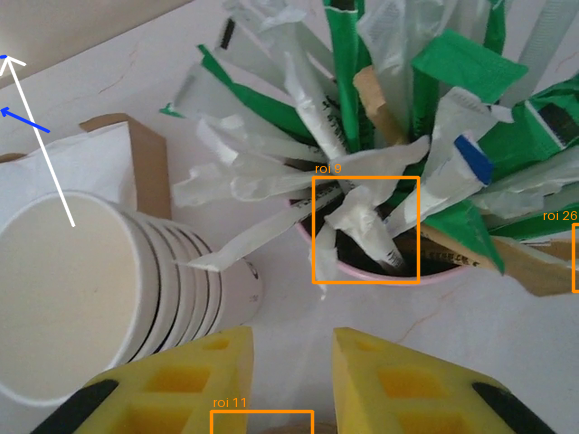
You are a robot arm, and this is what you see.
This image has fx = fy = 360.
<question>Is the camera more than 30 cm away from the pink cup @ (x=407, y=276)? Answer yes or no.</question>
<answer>no</answer>
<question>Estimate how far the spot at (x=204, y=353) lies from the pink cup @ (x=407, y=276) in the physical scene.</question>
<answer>roughly 10.7 cm</answer>
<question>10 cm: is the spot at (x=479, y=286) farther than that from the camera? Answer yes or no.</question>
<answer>yes</answer>
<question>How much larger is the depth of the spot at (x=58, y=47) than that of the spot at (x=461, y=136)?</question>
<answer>roughly 37.3 cm</answer>
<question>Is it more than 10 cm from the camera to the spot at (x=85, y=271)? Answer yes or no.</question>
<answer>yes</answer>
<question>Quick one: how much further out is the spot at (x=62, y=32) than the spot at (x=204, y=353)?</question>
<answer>roughly 35.7 cm</answer>
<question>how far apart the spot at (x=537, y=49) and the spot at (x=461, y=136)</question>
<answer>roughly 5.1 cm</answer>
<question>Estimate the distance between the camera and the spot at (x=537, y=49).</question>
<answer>roughly 10.2 cm</answer>
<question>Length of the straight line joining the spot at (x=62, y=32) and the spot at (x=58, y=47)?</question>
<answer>roughly 2.9 cm</answer>
